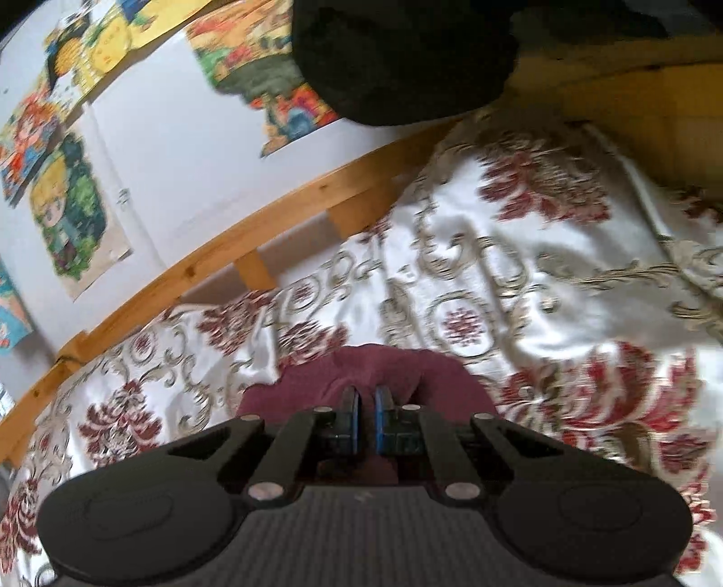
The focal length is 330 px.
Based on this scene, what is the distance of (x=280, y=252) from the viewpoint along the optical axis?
0.593 metres

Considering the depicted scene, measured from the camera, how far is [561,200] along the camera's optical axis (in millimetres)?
297

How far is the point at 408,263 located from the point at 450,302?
0.092 meters

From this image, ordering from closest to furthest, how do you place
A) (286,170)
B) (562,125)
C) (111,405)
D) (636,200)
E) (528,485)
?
1. (528,485)
2. (636,200)
3. (562,125)
4. (111,405)
5. (286,170)

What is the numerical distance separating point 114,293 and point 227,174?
0.395 meters

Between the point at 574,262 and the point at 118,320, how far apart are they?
802mm

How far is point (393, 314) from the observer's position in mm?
360

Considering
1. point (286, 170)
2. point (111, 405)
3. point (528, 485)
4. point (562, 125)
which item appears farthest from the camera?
point (286, 170)

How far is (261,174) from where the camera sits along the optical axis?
58.5 centimetres

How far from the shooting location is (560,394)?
199 mm

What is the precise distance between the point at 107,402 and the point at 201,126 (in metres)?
0.543

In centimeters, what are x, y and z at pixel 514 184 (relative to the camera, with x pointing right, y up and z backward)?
(16.7, 13.9, -32.8)

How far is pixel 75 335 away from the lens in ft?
2.127

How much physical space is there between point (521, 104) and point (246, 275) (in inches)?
21.66

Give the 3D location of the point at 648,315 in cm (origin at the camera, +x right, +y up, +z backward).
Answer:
(20.0, -0.5, -17.2)

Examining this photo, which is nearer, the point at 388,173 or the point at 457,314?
the point at 457,314

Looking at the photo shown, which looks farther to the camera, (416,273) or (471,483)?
(416,273)

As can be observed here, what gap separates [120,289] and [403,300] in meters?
0.659

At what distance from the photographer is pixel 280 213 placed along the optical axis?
0.554 m

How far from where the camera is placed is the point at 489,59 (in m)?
0.255

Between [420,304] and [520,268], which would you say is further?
[420,304]

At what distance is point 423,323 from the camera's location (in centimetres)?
34.1

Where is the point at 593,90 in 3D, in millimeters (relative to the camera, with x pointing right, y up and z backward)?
(285, 271, -275)
